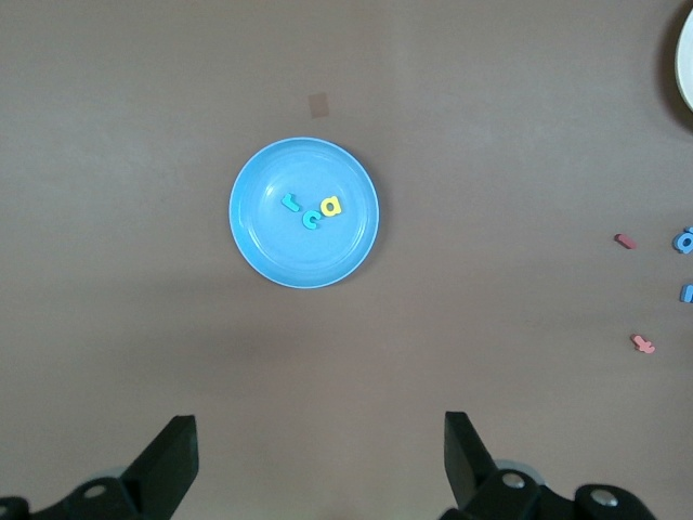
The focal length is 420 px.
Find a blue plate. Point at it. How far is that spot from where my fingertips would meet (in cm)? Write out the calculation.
Where the fingertips would meet: at (323, 423), depth: about 16.4 cm
Blue plate: at (260, 218), depth: about 57.1 cm
Forward = object depth - fingertip depth = 57.1 - 16.4 = 40.7 cm
Right of the fingertips: about -11.1 cm
Down from the fingertips: about -12.5 cm
Distance = sqrt(forward^2 + right^2 + down^2) = sqrt(40.7^2 + (-11.1)^2 + (-12.5)^2) = 44.0 cm
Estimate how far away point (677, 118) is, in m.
0.531
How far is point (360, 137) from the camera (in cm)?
55.5
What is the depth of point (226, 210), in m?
0.579
